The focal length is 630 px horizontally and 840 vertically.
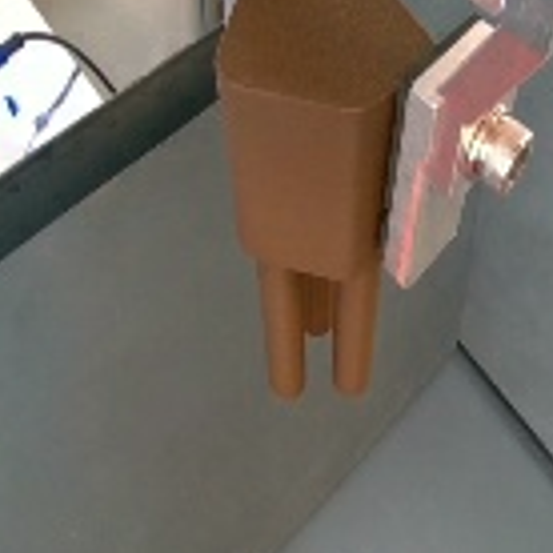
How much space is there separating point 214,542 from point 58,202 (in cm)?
17.7

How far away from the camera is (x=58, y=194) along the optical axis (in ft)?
1.185

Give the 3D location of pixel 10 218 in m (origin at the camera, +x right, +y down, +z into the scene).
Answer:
(-0.146, -0.024, 0.349)

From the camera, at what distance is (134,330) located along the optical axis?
0.340 metres

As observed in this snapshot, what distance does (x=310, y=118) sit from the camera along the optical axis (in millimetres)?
112

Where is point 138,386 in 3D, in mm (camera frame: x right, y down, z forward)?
(-75, 45, 344)

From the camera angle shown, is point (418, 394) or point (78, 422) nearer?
point (78, 422)

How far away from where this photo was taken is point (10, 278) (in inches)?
11.99

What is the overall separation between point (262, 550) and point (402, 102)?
0.327 metres

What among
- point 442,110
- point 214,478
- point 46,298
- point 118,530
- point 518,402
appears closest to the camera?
point 442,110

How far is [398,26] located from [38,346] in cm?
24.8

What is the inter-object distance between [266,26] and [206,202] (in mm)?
235

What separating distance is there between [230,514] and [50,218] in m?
0.169

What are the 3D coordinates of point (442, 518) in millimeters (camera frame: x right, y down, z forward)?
(115, 125, 426)

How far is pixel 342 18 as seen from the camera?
12.1cm

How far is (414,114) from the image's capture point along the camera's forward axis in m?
0.104

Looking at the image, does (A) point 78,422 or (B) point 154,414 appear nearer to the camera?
(A) point 78,422

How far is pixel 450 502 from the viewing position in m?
0.430

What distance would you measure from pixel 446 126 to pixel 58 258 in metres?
0.253

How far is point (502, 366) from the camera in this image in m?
0.456

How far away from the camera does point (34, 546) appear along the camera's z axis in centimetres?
32.4

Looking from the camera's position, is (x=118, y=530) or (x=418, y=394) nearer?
(x=118, y=530)

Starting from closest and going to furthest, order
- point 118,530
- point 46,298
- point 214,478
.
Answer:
point 46,298, point 118,530, point 214,478
